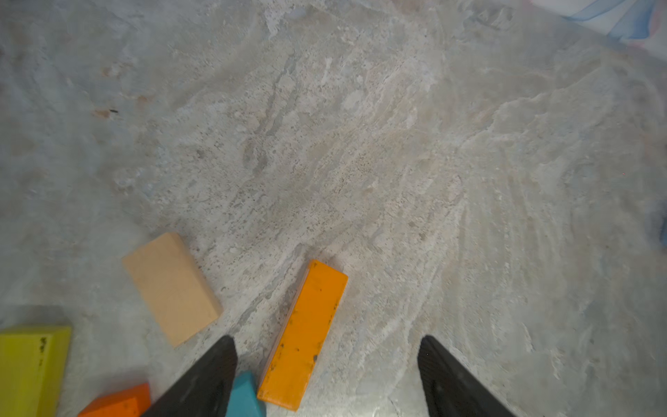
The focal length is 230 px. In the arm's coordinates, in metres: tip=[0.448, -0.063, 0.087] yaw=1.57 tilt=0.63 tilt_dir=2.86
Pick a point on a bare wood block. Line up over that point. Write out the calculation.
Bare wood block: pixel (167, 277)
Spot straight below the gripper: (310, 305)
Offset right in the picture: about -0.086 m
Offset up in the picture: about 0.020 m
Picture right, in the arm's axes = (cos(yaw), sin(yaw)) = (cos(1.57), sin(1.57)) = (0.001, 1.000)
Picture up, in the arm's axes = (-sin(yaw), cos(yaw)) = (-1.000, 0.001)
Move = offset right * picture right + offset up * picture up = -0.086 * (0.001, 1.000) + 0.020 * (-1.000, 0.001) = (-0.020, -0.086) m
Target = tip + move = (0.448, -0.063) + (-0.020, -0.086) = (0.428, -0.149) m
Distance to move = sqrt((-0.020)^2 + (-0.086)^2) = 0.088 m
Lined up already (within 0.02 m)? 0.088 >= 0.02, so no
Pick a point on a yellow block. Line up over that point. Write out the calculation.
Yellow block: pixel (297, 348)
Spot straight below the gripper: (310, 305)
Offset right in the picture: about -0.009 m
Offset up in the picture: about -0.024 m
Picture right, in the arm's axes = (cos(yaw), sin(yaw)) = (cos(1.57), sin(1.57)) = (0.001, 1.000)
Picture up, in the arm's axes = (-sin(yaw), cos(yaw)) = (-1.000, 0.001)
Move = offset right * picture right + offset up * picture up = -0.009 * (0.001, 1.000) + (-0.024) * (-1.000, 0.001) = (0.024, -0.009) m
Target = tip + move = (0.448, -0.063) + (0.024, -0.009) = (0.472, -0.072) m
Distance to move = sqrt(0.024^2 + (-0.009)^2) = 0.026 m
Lined up already (within 0.02 m)? 0.026 >= 0.02, so no
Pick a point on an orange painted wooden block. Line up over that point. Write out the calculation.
Orange painted wooden block: pixel (128, 403)
Spot straight below the gripper: (310, 305)
Offset right in the picture: about -0.102 m
Offset up in the picture: about -0.043 m
Picture right, in the arm's axes = (cos(yaw), sin(yaw)) = (cos(1.57), sin(1.57)) = (0.001, 1.000)
Picture up, in the arm's axes = (-sin(yaw), cos(yaw)) = (-1.000, 0.001)
Move = offset right * picture right + offset up * picture up = -0.102 * (0.001, 1.000) + (-0.043) * (-1.000, 0.001) = (0.043, -0.102) m
Target = tip + move = (0.448, -0.063) + (0.043, -0.102) = (0.491, -0.165) m
Distance to move = sqrt(0.043^2 + (-0.102)^2) = 0.111 m
Lined up already (within 0.02 m)? 0.111 >= 0.02, so no
